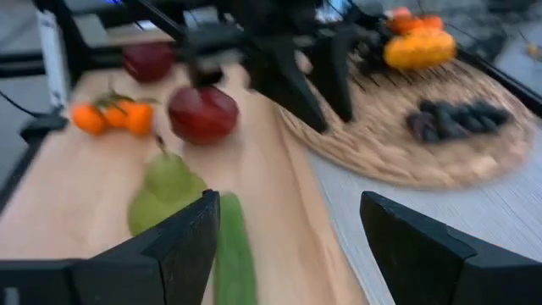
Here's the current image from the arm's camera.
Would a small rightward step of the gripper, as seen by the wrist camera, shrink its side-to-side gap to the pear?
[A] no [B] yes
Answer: [A] no
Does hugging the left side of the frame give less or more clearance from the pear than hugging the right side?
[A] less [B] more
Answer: [A] less
